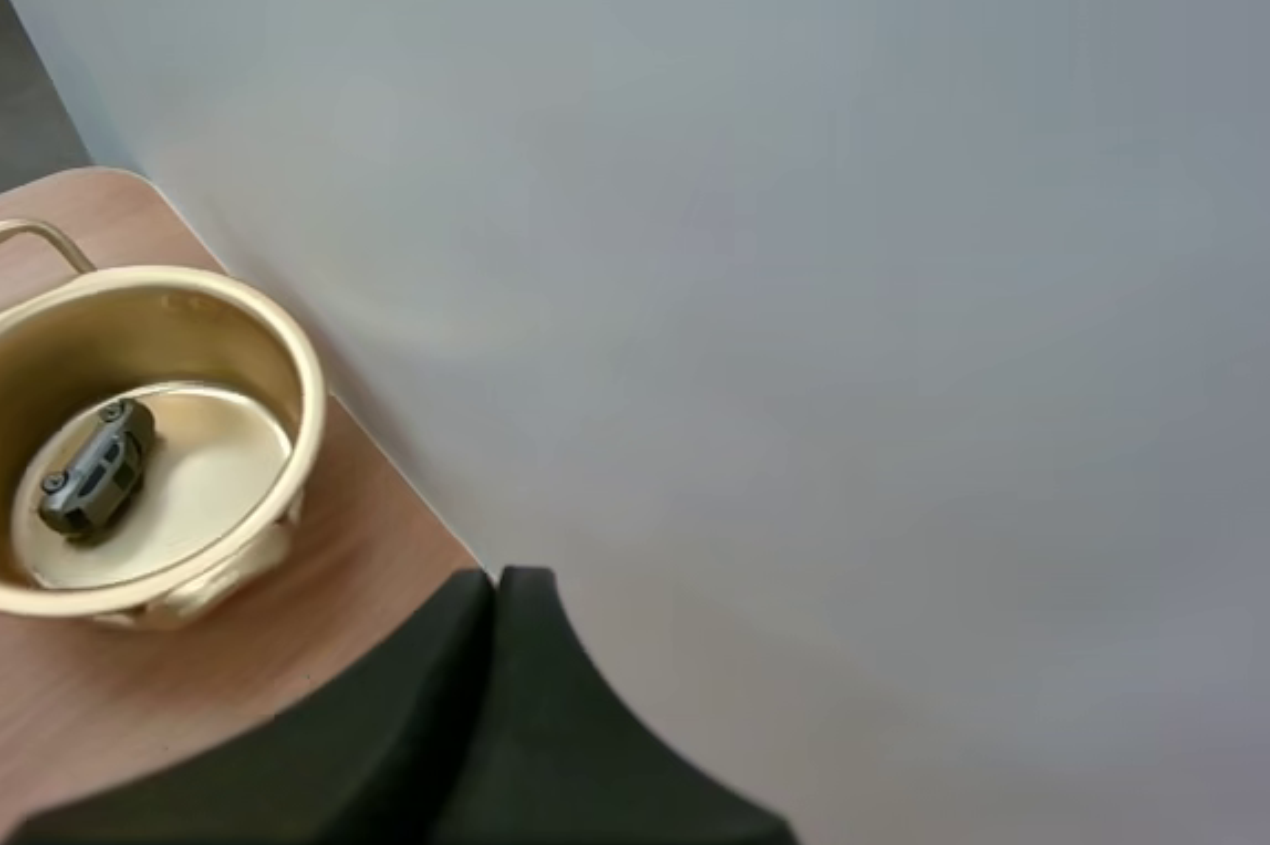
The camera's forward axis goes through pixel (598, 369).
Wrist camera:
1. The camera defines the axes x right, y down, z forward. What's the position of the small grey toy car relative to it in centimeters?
-21.8, 5.3, 36.2
